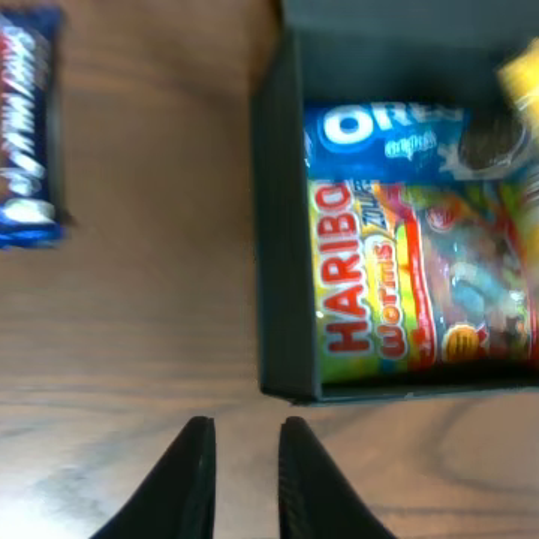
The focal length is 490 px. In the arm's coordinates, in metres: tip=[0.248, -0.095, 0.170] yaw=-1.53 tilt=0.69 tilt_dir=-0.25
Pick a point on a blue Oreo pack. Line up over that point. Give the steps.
Blue Oreo pack: at (407, 142)
Spot straight below the gripper: (163, 396)
Gap right in the image ≈ 0.126 m
Gap up in the image ≈ 0.140 m
Image right, in the arm's axes = (cos(yaw), sin(yaw)) = (cos(-1.53), sin(-1.53)) = (0.041, -0.999)
Image up, in the arm's axes = (-sin(yaw), cos(yaw)) = (0.999, 0.041)
Move = gap right × image right + gap up × image up = 0.126 × (0.041, -0.999) + 0.140 × (0.999, 0.041) = (0.145, -0.120) m
Target = tip + move = (0.248, -0.095) + (0.145, -0.120) = (0.393, -0.215) m
Distance to move = √(0.145² + (-0.120)²) = 0.188 m
Lined up to begin with (within 0.02 m)? 0.188 ≥ 0.02, so no
